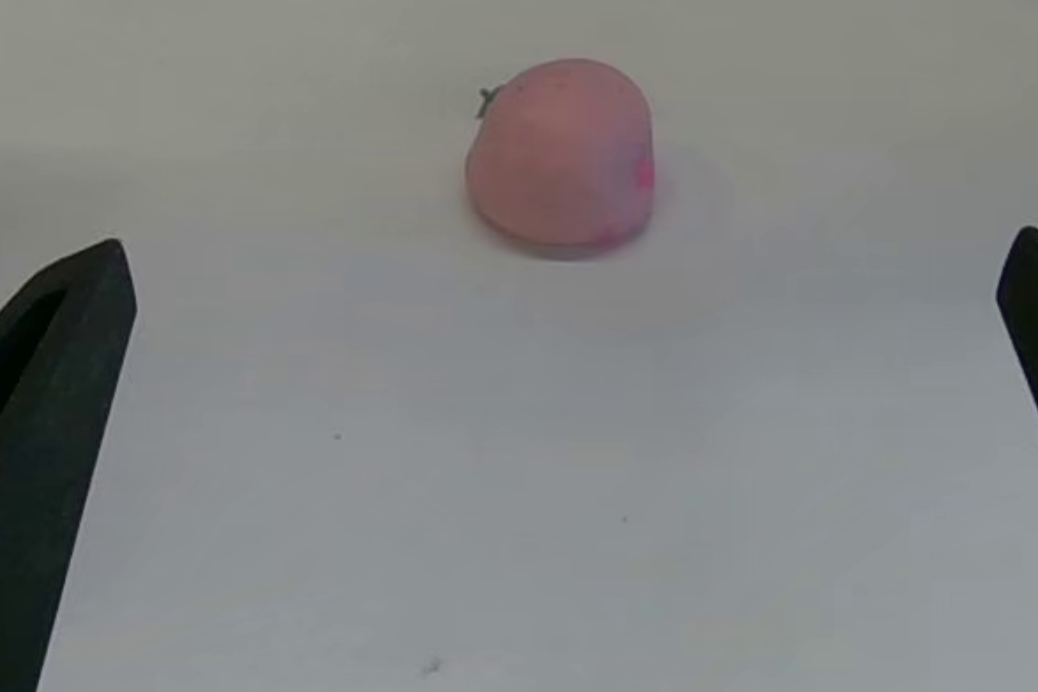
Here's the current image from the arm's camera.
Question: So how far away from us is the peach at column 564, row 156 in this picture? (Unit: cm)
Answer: 34.3cm

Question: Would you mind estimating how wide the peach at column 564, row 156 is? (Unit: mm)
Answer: 58mm

